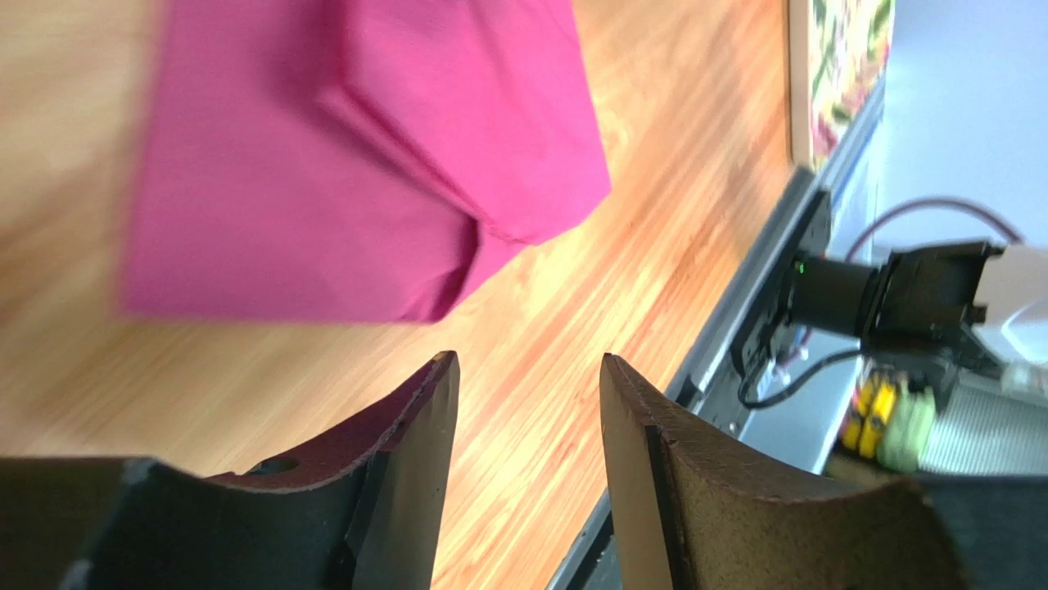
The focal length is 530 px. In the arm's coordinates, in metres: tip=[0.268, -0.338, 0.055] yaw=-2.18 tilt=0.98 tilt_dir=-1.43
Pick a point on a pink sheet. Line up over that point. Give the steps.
Pink sheet: at (372, 152)
Going straight down, the gripper lands at: (425, 328)
Error right in the picture ≈ -0.017 m
Error up in the picture ≈ 0.058 m
Picture right, in the arm's axes = (cos(yaw), sin(yaw)) = (cos(-2.18), sin(-2.18)) = (-0.572, -0.820)
Picture up, in the arm's axes = (-sin(yaw), cos(yaw)) = (0.820, -0.572)
Move = error right × picture right + error up × picture up = -0.017 × (-0.572, -0.820) + 0.058 × (0.820, -0.572) = (0.057, -0.019) m
New position = tip + move = (0.268, -0.338) + (0.057, -0.019) = (0.325, -0.357) m
Length of the move = √(0.057² + (-0.019)²) = 0.060 m
Lined up to begin with (within 0.02 m)? 0.060 ≥ 0.02, so no
